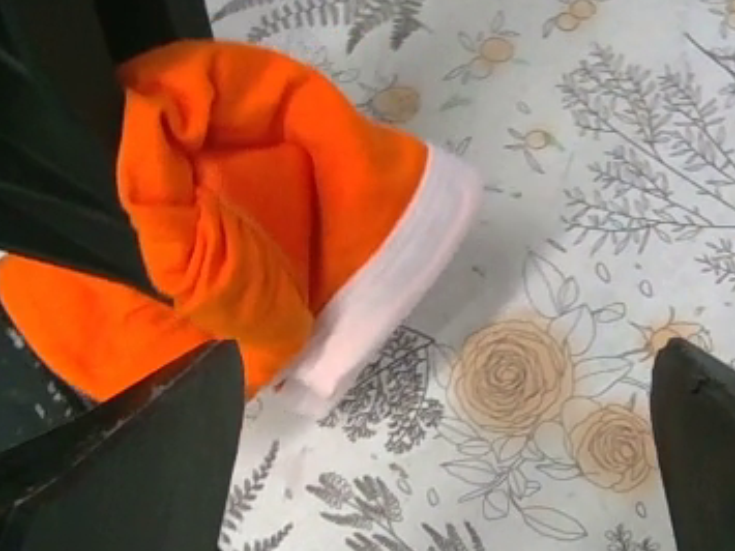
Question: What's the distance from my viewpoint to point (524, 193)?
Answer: ~31.7 cm

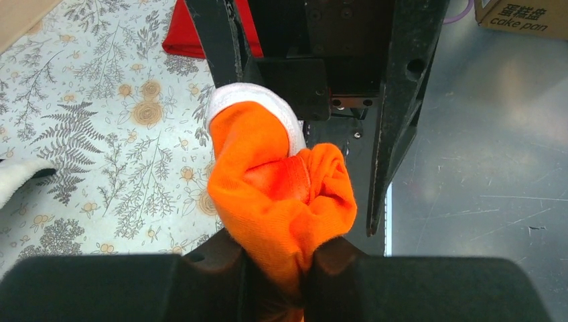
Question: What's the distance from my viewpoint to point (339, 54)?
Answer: ~15.5 cm

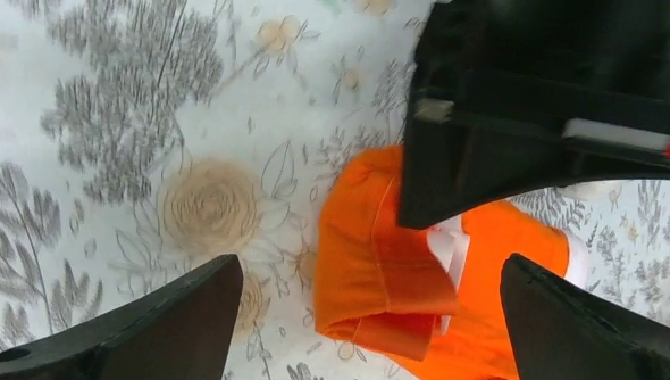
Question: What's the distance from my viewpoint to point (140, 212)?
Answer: ~19.5 cm

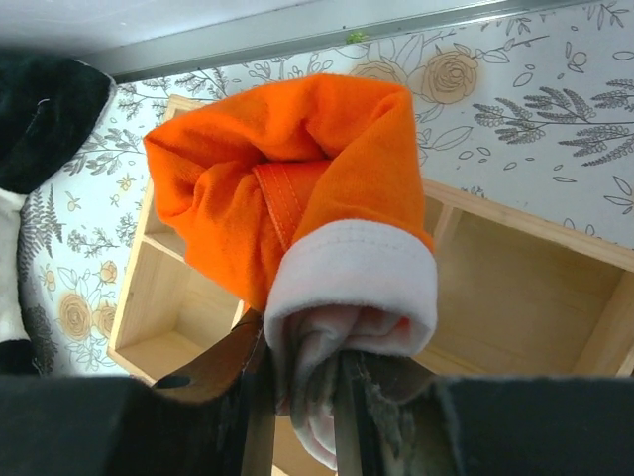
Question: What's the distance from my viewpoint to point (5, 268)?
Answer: ~34.2 cm

